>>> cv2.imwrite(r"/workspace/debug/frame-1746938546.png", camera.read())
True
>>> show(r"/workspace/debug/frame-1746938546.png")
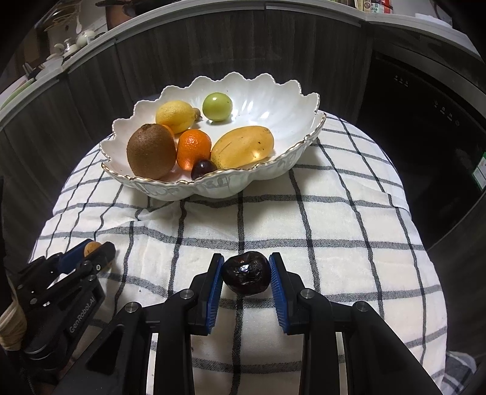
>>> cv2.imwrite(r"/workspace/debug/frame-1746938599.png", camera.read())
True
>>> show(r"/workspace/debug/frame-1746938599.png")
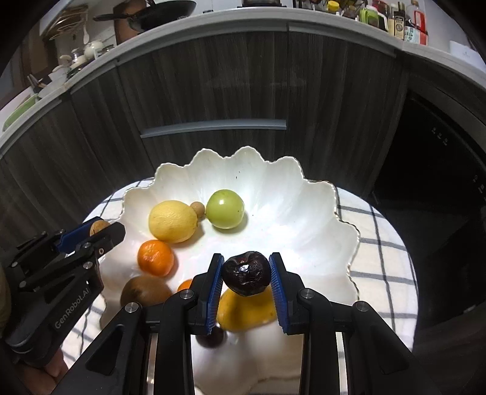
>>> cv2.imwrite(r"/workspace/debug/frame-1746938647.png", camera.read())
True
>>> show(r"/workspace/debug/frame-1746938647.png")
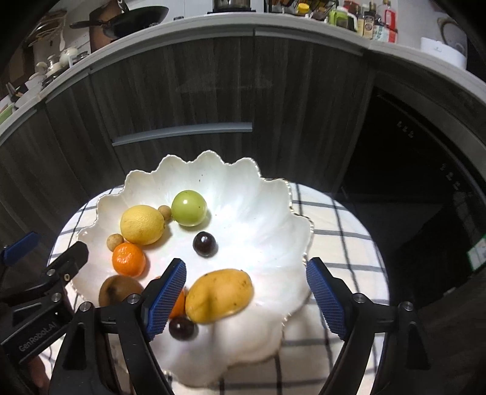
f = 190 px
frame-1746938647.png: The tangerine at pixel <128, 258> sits 18.7 centimetres from the camera.
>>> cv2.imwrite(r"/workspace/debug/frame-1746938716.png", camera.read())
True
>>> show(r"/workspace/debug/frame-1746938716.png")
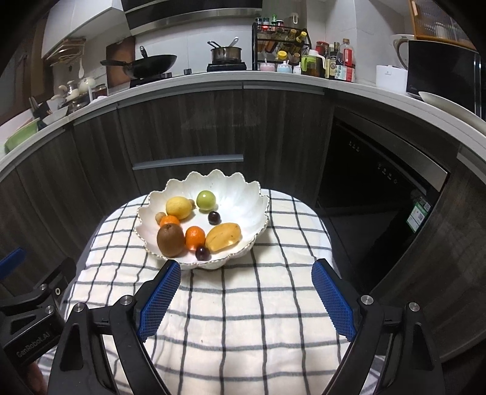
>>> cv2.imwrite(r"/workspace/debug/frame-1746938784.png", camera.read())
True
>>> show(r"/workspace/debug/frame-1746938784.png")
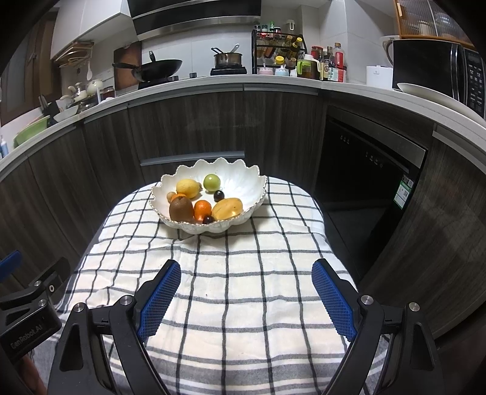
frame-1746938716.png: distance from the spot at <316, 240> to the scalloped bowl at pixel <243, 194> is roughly 20.2 centimetres
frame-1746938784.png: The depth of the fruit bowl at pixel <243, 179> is 51.7 centimetres.
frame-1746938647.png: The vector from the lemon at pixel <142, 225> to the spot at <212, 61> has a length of 51.3 centimetres.
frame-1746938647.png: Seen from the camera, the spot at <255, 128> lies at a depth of 61.3 centimetres.
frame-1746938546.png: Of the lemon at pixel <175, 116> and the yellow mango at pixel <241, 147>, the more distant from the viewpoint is the lemon.
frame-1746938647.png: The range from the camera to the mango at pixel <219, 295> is 16.4 centimetres.
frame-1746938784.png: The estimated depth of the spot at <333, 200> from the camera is 81.5 centimetres.
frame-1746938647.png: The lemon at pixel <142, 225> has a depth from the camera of 20.4 centimetres.
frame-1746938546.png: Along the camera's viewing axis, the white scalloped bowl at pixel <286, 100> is 24.6 centimetres out.
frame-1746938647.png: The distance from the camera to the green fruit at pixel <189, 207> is 22.6 centimetres.
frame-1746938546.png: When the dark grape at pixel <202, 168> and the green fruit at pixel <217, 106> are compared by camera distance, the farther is the green fruit.
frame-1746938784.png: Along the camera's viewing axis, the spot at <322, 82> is 67.1 centimetres out.
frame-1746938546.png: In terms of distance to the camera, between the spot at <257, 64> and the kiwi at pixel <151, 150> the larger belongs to the spot at <257, 64>.
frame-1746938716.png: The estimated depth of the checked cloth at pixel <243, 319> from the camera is 26.2 centimetres.
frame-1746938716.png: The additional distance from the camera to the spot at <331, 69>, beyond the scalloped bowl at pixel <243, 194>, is 24.5 centimetres.
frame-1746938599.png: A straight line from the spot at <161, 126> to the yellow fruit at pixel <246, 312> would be 71.4 centimetres long.
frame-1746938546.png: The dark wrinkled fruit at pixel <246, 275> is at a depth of 10.0 centimetres.
